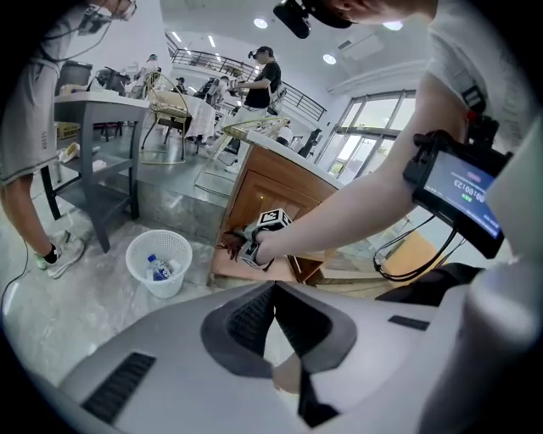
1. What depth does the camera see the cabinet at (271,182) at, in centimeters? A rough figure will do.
38 cm
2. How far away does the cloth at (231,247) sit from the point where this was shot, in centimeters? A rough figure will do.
42 cm
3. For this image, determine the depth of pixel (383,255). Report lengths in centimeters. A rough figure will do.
185 cm
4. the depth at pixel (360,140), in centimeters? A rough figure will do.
326 cm
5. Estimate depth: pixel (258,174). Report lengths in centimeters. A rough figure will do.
36 cm
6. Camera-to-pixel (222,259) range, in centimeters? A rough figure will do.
69 cm
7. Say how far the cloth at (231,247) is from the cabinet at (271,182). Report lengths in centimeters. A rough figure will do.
25 cm
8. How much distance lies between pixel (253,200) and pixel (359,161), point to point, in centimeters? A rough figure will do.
422 cm
